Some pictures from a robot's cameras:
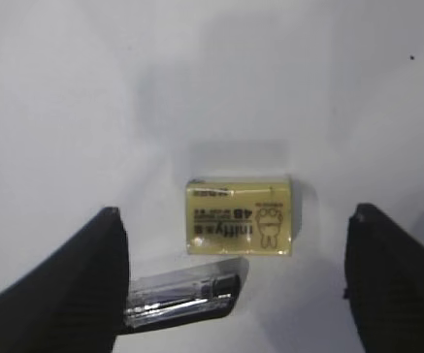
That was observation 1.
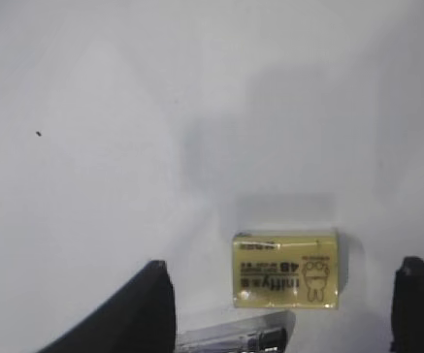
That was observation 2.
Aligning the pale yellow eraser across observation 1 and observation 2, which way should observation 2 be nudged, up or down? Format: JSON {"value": "up"}
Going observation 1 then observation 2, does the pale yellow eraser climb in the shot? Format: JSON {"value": "no"}
